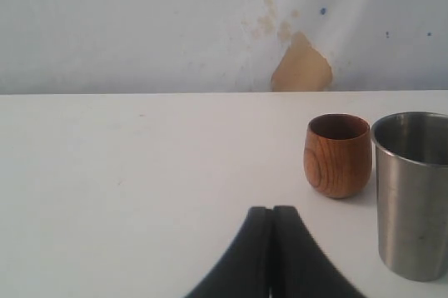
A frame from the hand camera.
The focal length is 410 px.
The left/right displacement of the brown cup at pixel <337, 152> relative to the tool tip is 0.070m right.
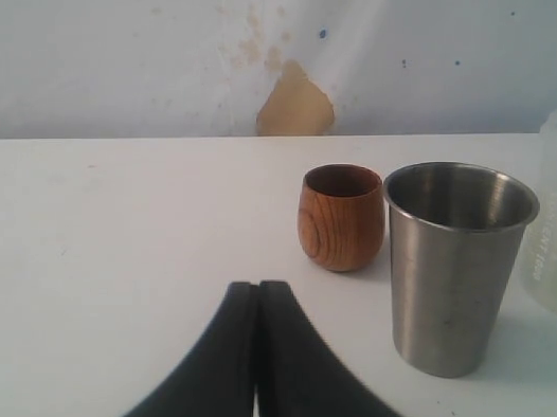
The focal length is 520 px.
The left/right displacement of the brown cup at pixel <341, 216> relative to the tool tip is 0.070m right.
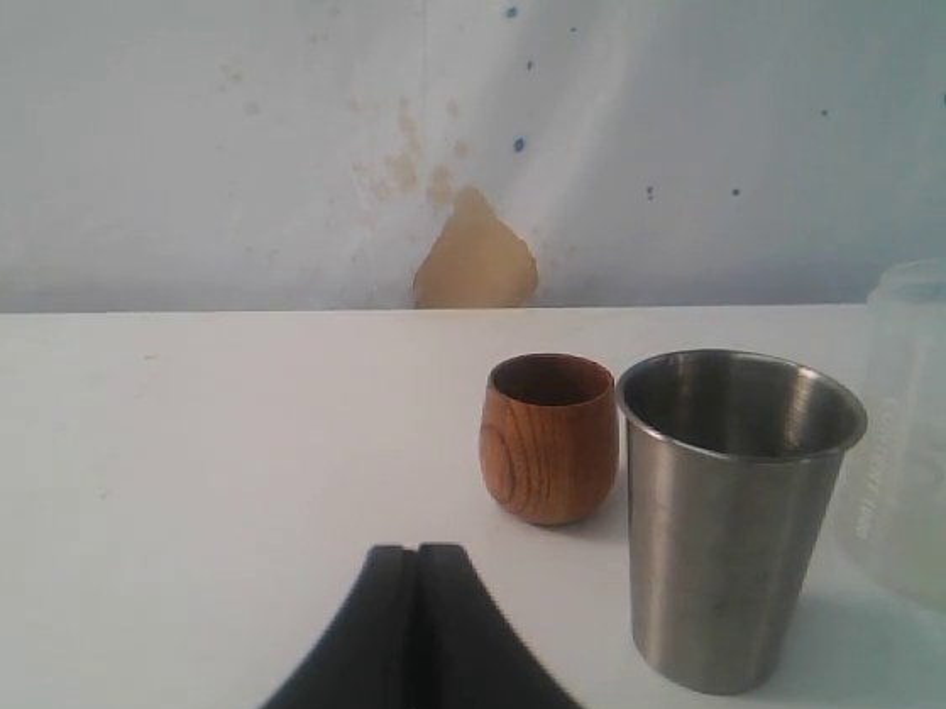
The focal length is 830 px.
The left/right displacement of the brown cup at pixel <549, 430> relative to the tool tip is 0.070m right.
